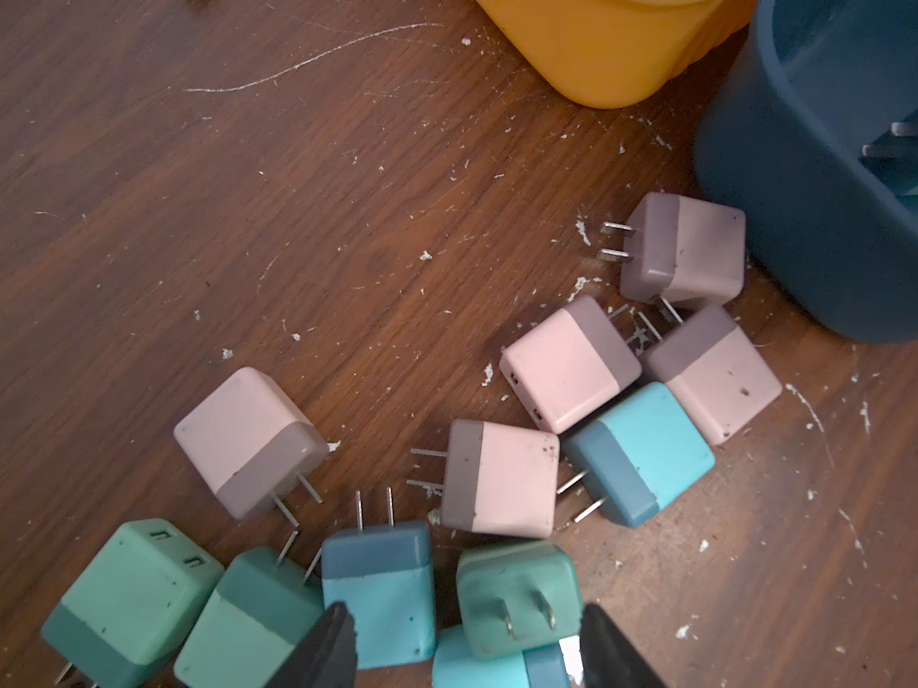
Q1. how far left-right is the blue box at pixel x=374, y=560 relative to the hand
Reply in plain English.
A1. The left-right offset of the blue box at pixel x=374, y=560 with respect to the end effector is 3.2 cm to the left.

Q2. State the distance between the gripper fingertips and the green plug at pixel x=516, y=580. Reply in plain English.
A2. The straight-line distance between the gripper tips and the green plug at pixel x=516, y=580 is 4.5 cm.

Q3. How far away from the viewer does the blue box at pixel x=374, y=560 sit? Reply in plain English.
A3. The blue box at pixel x=374, y=560 has a depth from the camera of 15.0 cm.

